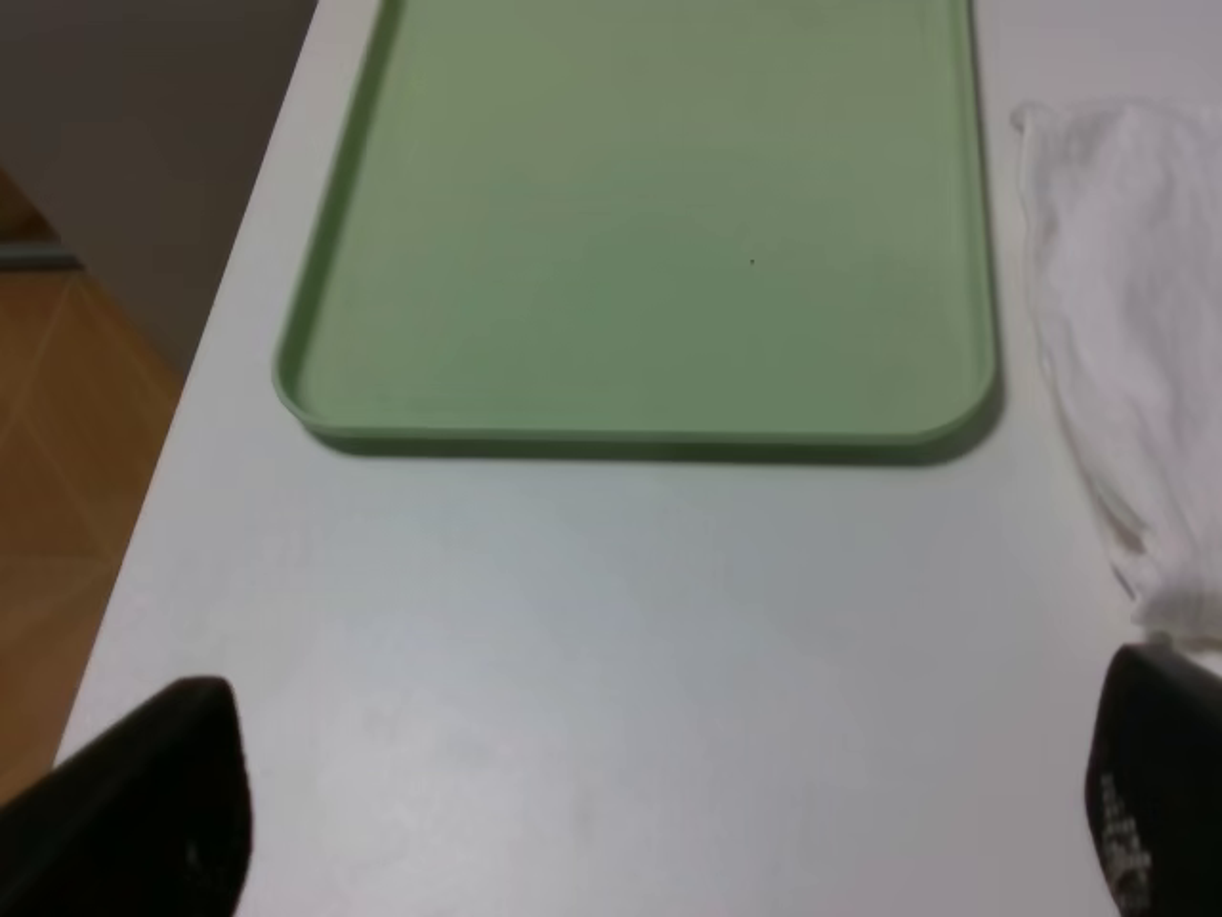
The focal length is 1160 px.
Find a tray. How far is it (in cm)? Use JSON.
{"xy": [650, 213], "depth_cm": 44.7}
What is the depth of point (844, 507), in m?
0.375
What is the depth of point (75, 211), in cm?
99.1
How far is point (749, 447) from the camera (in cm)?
39.1
